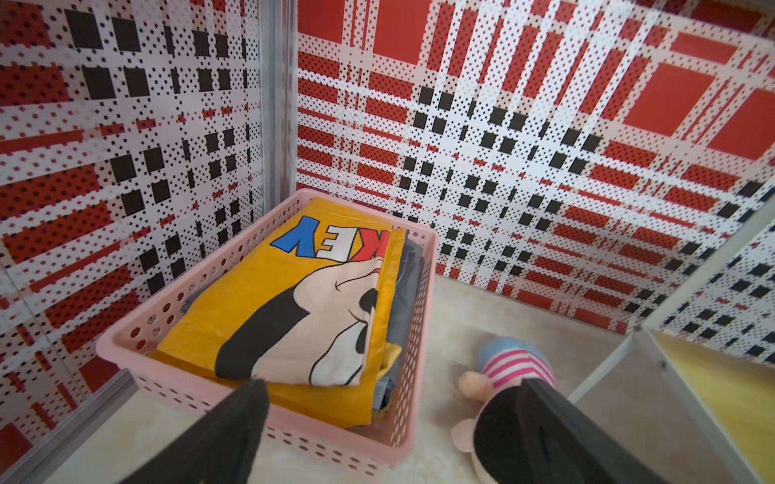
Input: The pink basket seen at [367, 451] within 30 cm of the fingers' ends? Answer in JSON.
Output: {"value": true}
